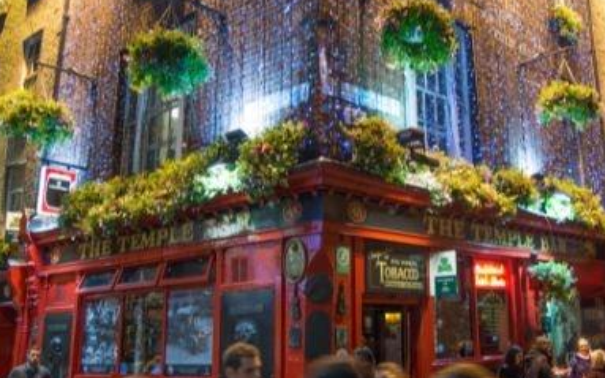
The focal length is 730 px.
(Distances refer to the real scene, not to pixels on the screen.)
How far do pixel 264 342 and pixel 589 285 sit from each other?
939 cm

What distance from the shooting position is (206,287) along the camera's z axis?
11674 mm

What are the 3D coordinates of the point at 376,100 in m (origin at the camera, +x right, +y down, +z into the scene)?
(1.23, -1.47, 11.89)

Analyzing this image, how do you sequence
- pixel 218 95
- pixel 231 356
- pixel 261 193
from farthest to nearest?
1. pixel 218 95
2. pixel 261 193
3. pixel 231 356

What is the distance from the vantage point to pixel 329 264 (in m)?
10.0

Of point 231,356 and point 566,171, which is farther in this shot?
point 566,171

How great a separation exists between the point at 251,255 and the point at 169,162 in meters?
2.73

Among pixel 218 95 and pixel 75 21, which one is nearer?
pixel 218 95

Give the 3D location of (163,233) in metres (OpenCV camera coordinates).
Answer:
(-2.34, 0.73, 12.38)

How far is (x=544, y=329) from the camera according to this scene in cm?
1455

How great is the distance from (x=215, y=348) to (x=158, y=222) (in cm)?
243

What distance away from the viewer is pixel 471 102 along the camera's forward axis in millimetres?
14294

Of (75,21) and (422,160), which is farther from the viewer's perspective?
(75,21)

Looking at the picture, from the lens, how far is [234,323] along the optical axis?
11.0 m

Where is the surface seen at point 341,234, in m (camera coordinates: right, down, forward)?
(0.56, 0.63, 10.28)

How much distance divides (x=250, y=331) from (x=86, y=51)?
27.9 feet

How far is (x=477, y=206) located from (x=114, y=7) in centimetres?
879

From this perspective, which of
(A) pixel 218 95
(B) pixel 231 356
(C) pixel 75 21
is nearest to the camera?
(B) pixel 231 356

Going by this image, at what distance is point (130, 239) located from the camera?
1305 centimetres

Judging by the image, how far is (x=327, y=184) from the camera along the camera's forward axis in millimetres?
9932

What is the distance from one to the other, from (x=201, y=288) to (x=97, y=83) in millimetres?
6011

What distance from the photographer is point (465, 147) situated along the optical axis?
46.0ft

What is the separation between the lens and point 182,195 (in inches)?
457
